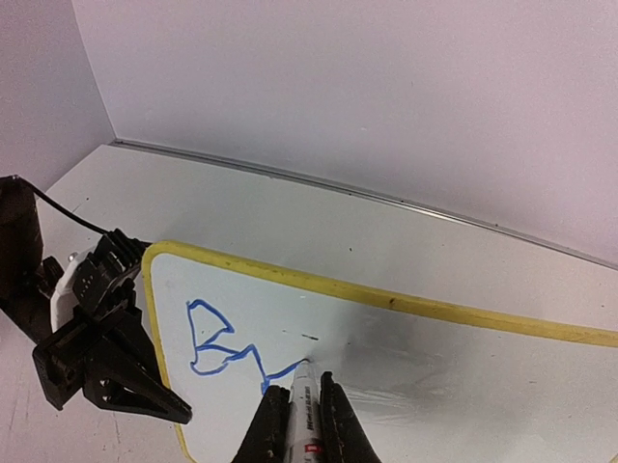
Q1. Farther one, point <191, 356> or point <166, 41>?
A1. Point <166, 41> sits farther back.

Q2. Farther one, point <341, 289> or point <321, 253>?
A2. Point <321, 253> sits farther back.

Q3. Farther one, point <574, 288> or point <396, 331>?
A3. Point <574, 288> sits farther back.

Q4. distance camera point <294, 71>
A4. 43.2 cm or so.

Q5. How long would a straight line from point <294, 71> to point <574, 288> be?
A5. That's roughly 49.6 cm.

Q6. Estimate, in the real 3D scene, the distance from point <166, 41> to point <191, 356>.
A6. Close to 52.9 cm.

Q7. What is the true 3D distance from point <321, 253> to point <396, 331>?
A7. Straight line: 29.1 cm.

